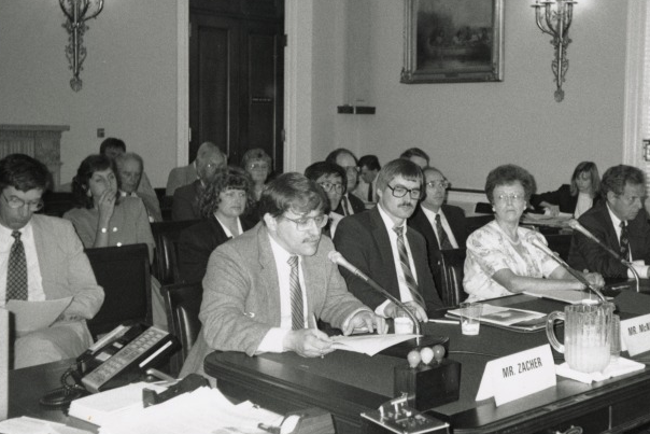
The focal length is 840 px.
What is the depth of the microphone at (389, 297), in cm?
244.5
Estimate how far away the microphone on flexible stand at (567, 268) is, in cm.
277.9
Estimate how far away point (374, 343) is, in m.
2.264
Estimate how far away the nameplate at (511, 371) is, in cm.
192.5
